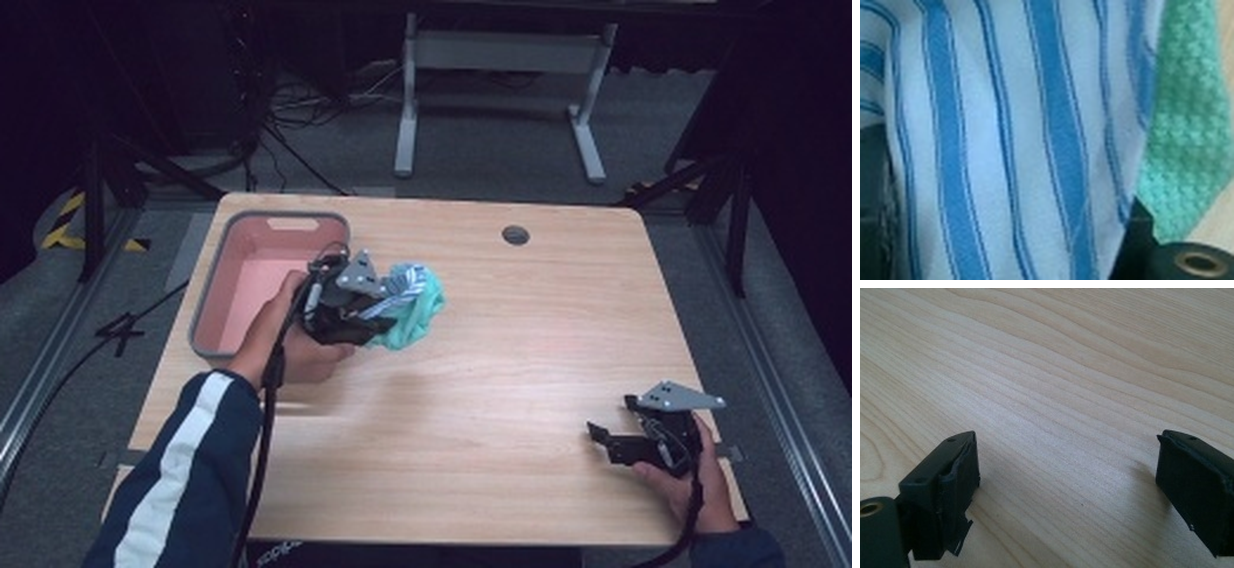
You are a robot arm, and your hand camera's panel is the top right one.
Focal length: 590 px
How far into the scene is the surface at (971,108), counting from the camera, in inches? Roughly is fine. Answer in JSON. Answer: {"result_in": 3}
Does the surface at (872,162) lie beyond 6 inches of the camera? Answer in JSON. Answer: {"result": false}
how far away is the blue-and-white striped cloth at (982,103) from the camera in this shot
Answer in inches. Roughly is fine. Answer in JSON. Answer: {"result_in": 3}
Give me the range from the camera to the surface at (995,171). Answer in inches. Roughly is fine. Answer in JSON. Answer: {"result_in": 3}
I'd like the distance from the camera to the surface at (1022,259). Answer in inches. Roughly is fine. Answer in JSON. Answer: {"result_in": 3}
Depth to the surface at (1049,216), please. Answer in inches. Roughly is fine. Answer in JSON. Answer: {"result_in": 3}
